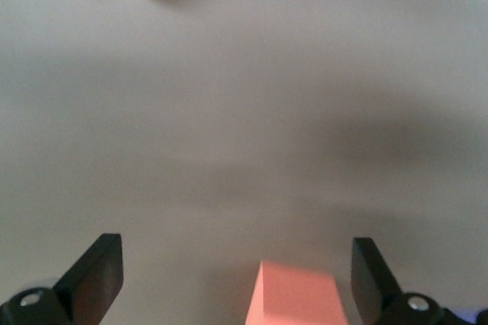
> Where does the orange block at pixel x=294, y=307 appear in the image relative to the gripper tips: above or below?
Below.
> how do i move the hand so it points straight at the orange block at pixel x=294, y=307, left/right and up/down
Right 3.3 cm; down 8.3 cm.
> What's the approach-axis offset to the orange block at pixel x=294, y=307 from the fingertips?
9.7 cm.
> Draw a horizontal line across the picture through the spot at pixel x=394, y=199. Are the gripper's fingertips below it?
Yes.
